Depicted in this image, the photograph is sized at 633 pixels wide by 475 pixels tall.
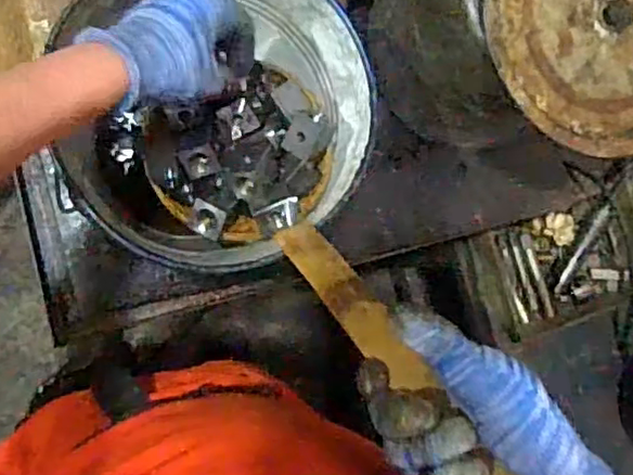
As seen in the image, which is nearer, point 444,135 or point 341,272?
point 341,272

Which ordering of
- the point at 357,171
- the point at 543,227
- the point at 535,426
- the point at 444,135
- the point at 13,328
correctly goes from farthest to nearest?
1. the point at 13,328
2. the point at 543,227
3. the point at 444,135
4. the point at 357,171
5. the point at 535,426

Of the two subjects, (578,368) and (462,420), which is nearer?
(462,420)

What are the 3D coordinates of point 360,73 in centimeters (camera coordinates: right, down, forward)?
(3.4, -12.8, 52.2)

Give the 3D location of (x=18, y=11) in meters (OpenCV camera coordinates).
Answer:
(-0.283, -0.216, 0.602)

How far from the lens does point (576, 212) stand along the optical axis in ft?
3.452

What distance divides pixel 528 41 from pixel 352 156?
0.730 feet

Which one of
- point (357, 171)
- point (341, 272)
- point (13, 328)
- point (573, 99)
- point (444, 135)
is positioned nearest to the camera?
point (341, 272)

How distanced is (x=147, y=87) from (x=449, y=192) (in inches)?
19.90

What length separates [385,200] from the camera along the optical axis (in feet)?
2.600

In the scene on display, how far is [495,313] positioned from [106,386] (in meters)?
0.611

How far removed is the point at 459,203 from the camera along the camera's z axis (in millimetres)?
815

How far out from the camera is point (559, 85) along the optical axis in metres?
0.633

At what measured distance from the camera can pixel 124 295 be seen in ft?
2.228

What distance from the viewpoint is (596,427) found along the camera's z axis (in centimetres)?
109.3

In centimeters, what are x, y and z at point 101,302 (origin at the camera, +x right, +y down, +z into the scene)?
(-22.1, 6.6, 67.7)

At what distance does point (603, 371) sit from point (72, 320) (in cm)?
80.4

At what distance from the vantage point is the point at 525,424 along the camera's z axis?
1.068ft

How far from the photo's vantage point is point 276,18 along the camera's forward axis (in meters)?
0.555

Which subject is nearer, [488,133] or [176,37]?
[176,37]

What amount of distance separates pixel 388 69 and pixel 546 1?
0.611 ft

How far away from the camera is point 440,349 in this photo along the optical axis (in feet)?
1.083

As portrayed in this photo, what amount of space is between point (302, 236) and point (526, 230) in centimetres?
63.5
